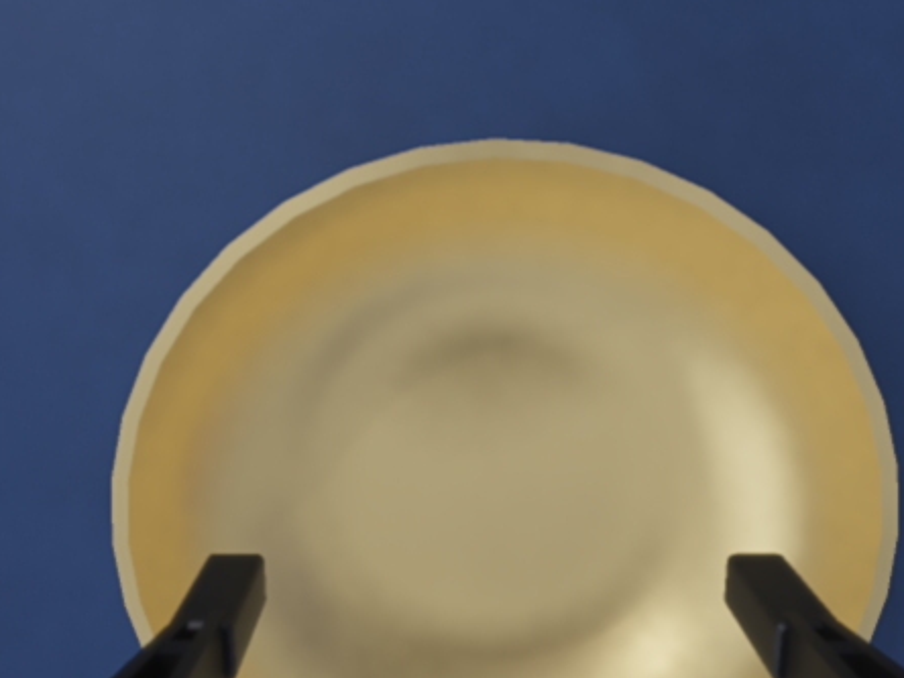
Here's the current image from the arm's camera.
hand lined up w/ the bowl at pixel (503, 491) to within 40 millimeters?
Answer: Yes.
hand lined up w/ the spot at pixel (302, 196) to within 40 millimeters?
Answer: No.
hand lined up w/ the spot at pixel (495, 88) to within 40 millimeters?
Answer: No.
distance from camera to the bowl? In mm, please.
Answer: 161
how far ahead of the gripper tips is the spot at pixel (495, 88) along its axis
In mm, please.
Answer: 64
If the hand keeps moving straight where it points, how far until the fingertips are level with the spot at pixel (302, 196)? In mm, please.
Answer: 27
